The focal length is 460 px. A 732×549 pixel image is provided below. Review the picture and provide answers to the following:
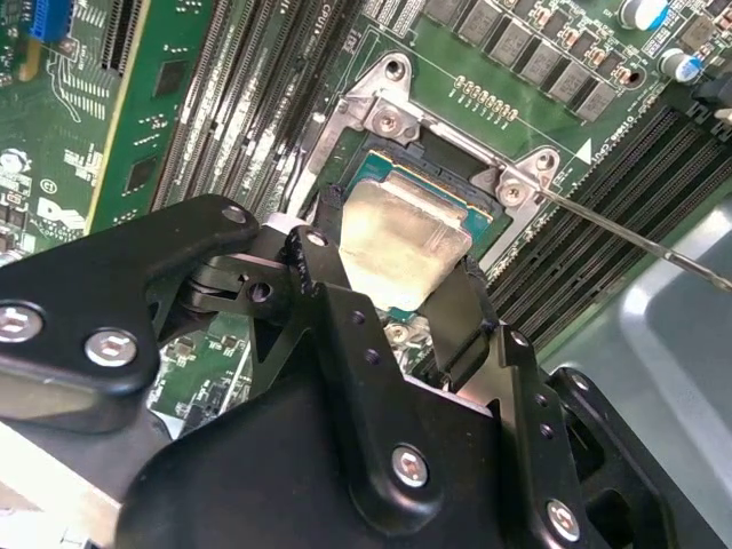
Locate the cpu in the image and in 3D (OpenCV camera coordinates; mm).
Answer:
[402, 233], at (12, -12, 143)

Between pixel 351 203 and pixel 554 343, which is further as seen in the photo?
pixel 554 343

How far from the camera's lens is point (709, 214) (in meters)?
0.15

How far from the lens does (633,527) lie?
0.08 meters

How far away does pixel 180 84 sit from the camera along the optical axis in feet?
0.40

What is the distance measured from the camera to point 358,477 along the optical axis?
2.37 inches

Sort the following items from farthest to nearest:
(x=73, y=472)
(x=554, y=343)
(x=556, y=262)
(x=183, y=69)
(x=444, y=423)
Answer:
(x=554, y=343)
(x=556, y=262)
(x=183, y=69)
(x=444, y=423)
(x=73, y=472)

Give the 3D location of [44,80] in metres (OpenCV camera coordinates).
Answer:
(-0.093, -0.056, 0.131)

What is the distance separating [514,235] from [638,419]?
7.4cm

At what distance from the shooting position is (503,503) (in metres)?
0.07

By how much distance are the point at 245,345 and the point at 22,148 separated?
0.10 metres

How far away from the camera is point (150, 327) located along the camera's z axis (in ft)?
0.22

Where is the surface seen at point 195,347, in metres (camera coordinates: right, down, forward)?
(-0.072, 0.032, 0.194)

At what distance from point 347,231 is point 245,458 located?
0.09 m

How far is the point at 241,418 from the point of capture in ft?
0.21

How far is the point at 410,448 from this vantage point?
0.07 meters

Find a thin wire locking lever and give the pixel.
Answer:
(625,236)

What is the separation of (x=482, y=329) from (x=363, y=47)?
85 millimetres

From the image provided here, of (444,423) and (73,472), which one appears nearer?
(73,472)
